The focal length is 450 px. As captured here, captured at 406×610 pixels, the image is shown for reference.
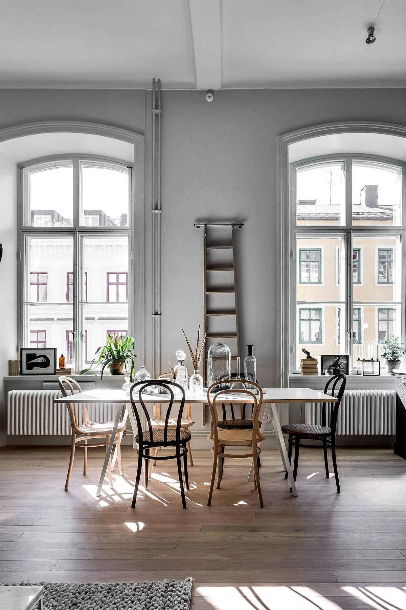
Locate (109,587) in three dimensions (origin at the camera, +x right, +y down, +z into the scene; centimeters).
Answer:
(-46, 138, 218)

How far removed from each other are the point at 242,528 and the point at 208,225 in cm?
306

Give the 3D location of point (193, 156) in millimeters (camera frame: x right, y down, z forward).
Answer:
(-110, -1640, 4914)

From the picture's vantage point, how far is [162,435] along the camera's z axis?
11.5ft

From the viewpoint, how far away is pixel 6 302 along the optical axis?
17.1ft

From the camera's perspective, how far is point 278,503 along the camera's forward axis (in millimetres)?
3299

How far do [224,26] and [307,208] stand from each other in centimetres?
223

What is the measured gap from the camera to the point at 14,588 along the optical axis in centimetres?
153

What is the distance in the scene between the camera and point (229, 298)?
488 centimetres

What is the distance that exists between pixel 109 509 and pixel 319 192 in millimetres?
4189

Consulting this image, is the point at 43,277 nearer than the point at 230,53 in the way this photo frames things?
No

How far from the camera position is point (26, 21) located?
154 inches

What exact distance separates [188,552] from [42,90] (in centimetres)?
485

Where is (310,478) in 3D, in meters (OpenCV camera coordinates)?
(0.94, 1.51, 3.88)

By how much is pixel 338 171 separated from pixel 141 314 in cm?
301

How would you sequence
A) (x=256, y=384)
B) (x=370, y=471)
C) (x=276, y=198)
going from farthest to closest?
(x=276, y=198), (x=370, y=471), (x=256, y=384)

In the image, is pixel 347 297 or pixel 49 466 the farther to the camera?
pixel 347 297

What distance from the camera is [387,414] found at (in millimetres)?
4863

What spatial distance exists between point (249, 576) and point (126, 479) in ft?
5.94

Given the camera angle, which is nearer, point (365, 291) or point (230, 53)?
point (230, 53)

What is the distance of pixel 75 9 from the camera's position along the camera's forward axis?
149 inches

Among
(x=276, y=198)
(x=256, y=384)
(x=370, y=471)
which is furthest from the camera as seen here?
(x=276, y=198)

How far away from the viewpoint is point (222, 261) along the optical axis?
4.91 metres
